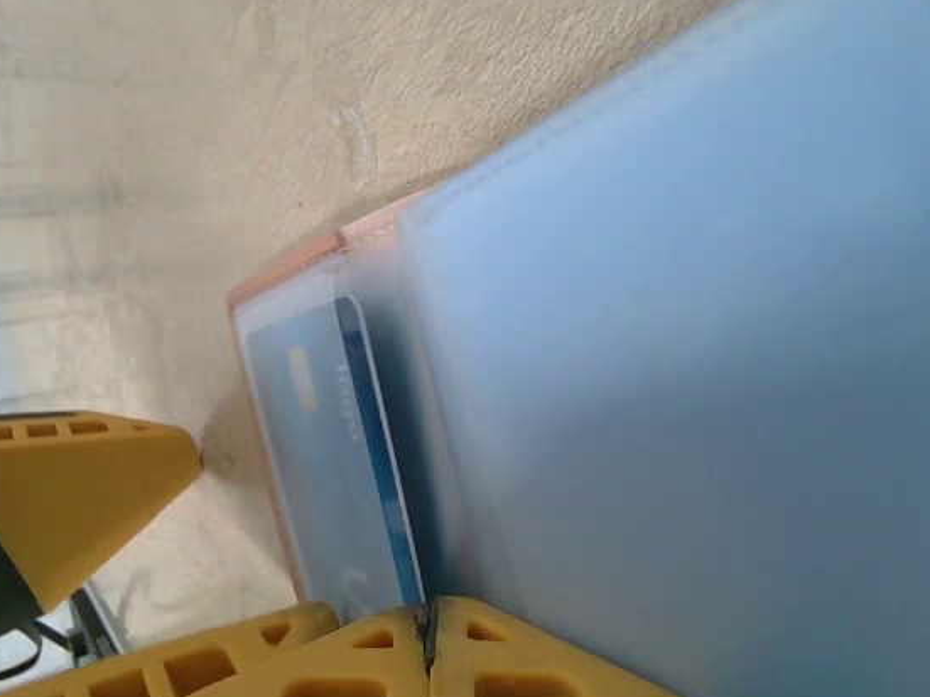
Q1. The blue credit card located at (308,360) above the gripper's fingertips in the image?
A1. Yes.

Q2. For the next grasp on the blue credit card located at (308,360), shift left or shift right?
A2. left

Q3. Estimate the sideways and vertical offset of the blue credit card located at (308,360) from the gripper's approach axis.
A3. Left 2.2cm, then up 2.6cm.

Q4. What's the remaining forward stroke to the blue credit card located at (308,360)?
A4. 3.5cm.

